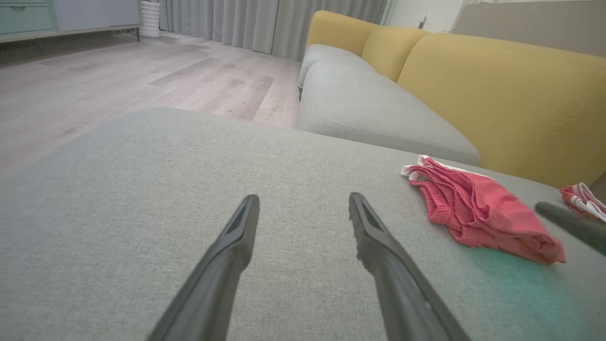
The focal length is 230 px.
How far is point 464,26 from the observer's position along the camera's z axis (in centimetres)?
146.9

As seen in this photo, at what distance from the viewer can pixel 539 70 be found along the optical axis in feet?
2.107

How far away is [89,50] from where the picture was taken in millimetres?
1853

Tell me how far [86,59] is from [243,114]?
1391 millimetres

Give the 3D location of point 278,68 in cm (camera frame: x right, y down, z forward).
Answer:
(-29.2, -134.3, 275.6)

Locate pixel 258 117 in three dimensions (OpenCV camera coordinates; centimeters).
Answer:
(-27.4, -39.4, 143.1)

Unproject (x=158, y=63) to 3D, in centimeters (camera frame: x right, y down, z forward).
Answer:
(-123.2, -100.3, 193.0)

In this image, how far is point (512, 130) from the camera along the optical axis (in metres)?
0.688

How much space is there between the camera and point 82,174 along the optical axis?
0.248 m

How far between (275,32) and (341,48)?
52.12 inches

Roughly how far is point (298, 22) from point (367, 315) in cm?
392.6

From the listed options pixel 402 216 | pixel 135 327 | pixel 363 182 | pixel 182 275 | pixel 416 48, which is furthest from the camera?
pixel 416 48

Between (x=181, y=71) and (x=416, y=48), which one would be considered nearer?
(x=416, y=48)

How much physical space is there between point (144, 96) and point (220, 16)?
2.679 m

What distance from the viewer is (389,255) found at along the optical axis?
72mm

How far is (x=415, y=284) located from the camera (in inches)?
2.47

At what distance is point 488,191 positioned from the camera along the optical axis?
293 mm

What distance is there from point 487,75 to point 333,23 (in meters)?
2.204

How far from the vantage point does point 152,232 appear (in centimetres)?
20.4

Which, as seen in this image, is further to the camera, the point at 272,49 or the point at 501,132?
the point at 272,49

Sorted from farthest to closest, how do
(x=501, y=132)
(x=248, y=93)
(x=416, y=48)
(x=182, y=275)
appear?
(x=248, y=93)
(x=416, y=48)
(x=501, y=132)
(x=182, y=275)

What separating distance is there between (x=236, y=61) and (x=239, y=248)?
116.67 inches

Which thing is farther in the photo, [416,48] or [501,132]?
[416,48]
